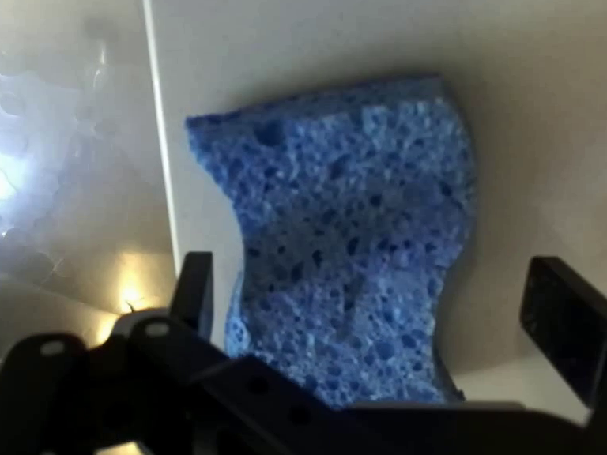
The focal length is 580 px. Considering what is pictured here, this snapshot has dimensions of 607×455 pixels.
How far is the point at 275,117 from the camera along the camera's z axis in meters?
0.14

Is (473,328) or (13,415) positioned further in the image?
(473,328)

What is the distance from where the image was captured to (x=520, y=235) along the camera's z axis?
0.17m

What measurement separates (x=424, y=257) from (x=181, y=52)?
81mm

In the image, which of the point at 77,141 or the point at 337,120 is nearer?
the point at 337,120

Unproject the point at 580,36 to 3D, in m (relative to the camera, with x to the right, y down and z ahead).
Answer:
(0.067, -0.046, 0.145)

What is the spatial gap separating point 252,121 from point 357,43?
0.107 feet

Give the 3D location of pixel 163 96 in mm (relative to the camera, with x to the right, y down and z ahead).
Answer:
(-36, -34, 146)

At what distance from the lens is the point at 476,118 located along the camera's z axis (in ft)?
0.50

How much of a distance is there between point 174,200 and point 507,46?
0.312 ft

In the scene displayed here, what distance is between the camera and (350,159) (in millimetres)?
139

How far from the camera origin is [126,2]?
0.954 ft

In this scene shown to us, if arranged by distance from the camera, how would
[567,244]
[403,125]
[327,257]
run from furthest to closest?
[567,244] > [327,257] > [403,125]

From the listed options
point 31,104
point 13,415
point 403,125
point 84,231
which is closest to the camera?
point 13,415

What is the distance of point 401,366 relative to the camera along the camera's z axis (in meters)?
0.17

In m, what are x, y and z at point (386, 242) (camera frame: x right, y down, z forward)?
(0.021, 0.004, 0.152)

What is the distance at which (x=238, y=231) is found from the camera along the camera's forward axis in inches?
6.44

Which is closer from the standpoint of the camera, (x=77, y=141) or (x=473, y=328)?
(x=473, y=328)

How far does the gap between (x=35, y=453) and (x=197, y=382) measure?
0.03 m

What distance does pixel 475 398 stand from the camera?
20.4cm

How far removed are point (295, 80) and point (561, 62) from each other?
66mm

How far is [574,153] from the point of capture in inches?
6.29

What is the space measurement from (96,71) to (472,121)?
8.96 inches
